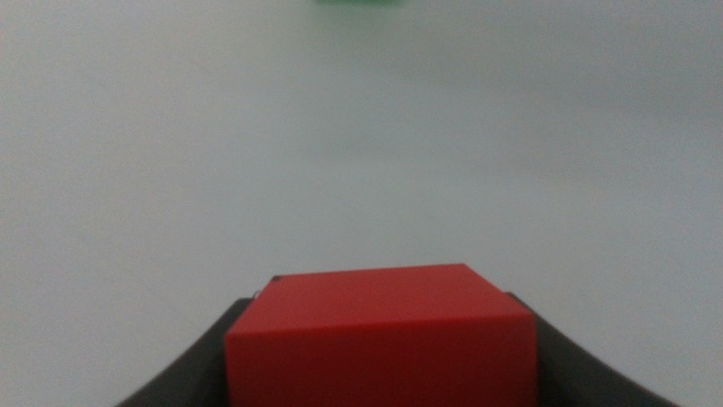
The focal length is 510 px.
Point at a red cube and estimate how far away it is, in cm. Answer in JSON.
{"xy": [410, 337], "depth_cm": 9.5}
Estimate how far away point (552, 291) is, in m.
0.27
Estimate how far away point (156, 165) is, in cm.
25.2
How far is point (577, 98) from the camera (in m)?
0.29
